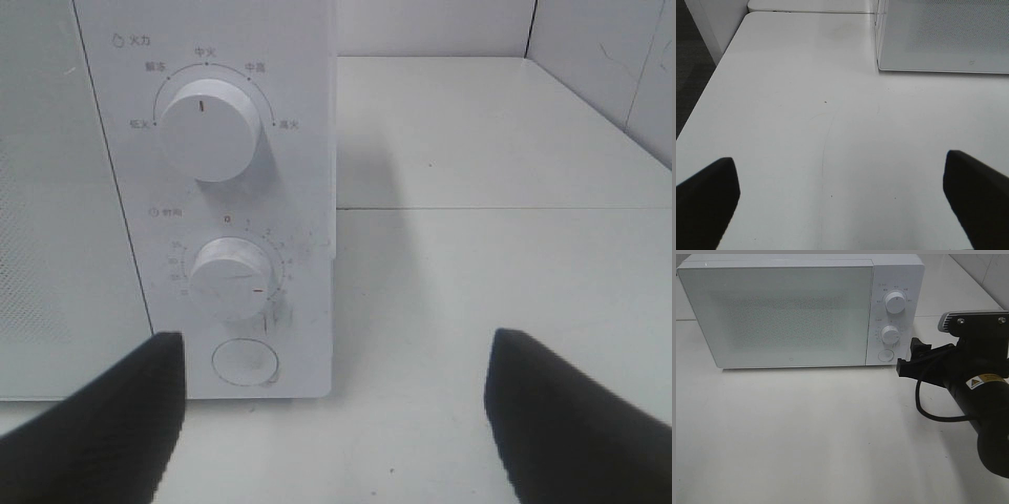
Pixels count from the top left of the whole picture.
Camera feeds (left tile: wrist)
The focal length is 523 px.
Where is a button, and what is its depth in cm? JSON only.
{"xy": [247, 362], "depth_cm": 29.0}
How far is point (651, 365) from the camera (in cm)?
36.2
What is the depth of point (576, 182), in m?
0.595
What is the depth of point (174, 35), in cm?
20.0
